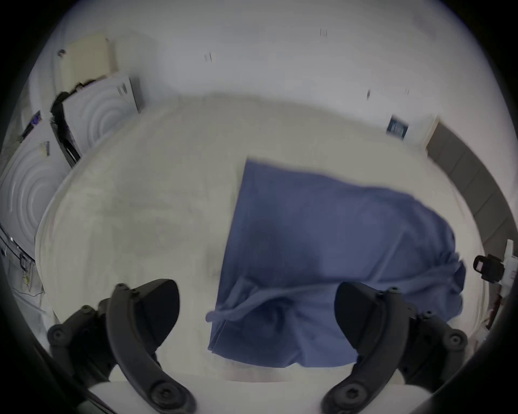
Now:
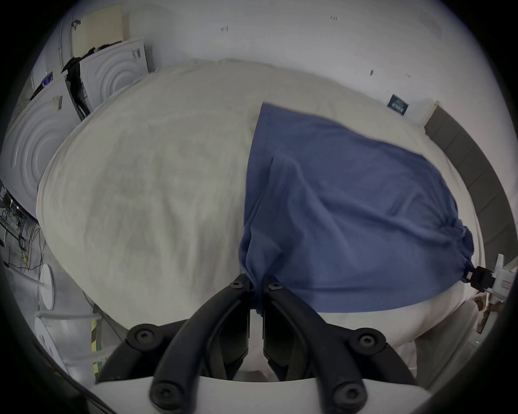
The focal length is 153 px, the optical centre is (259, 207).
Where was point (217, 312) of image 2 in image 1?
on the gripper
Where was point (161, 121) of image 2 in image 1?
[125, 227]
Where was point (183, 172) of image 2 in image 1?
hidden
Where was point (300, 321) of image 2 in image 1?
on the gripper
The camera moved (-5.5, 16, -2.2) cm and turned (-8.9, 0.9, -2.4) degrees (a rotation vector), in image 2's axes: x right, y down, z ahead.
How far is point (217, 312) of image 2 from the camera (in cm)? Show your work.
Same point in image 1: it moves with the camera, so can't triangulate
Depth ≈ 6.3 cm
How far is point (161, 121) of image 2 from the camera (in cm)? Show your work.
Same point in image 1: (125, 227)
Lens distortion: too large to triangulate
Depth ≈ 22.6 cm
